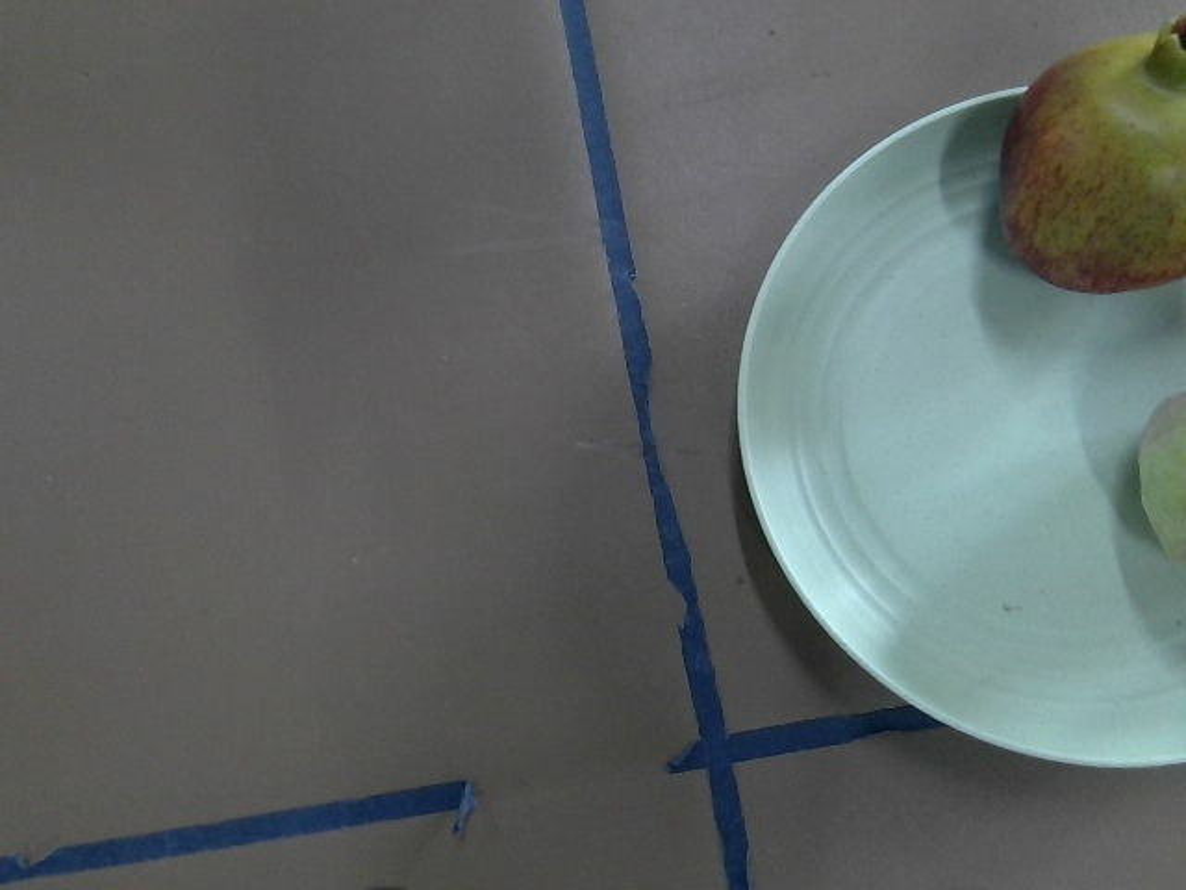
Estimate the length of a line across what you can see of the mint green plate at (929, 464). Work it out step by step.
Physical size ≈ 20.8 cm
Edge pixels: (960, 104), (960, 731)
Size in pixels = 731 - 104 = 627 px
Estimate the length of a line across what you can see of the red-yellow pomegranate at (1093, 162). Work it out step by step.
Physical size ≈ 7.3 cm
Edge pixels: (1093, 47), (1093, 292)
Size in pixels = 292 - 47 = 245 px
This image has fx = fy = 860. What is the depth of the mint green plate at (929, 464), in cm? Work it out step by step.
Distance from the camera = focal length × physical size / size in pixels = 860 × 20.8 / 627 = 28.5 cm
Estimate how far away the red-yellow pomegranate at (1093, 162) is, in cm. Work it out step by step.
Distance from the camera = focal length × physical size / size in pixels = 860 × 7.3 / 245 = 25.6 cm
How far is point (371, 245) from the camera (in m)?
0.348
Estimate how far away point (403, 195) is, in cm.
35.0
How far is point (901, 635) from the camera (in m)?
0.290
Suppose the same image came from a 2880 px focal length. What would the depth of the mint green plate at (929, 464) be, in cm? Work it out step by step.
Distance from the camera = focal length × physical size / size in pixels = 2880 × 20.8 / 627 = 95.5 cm
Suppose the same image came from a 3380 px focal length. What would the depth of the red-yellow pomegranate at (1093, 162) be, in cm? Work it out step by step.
Distance from the camera = focal length × physical size / size in pixels = 3380 × 7.3 / 245 = 100.7 cm
